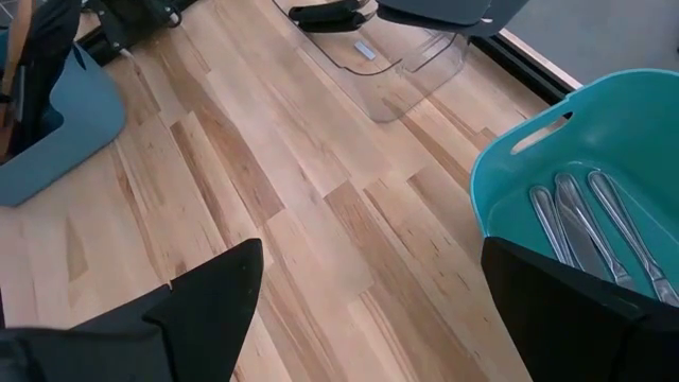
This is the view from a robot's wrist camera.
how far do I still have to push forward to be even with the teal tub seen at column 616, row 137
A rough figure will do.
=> Approximately 9 inches.
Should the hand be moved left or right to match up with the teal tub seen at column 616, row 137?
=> Right.
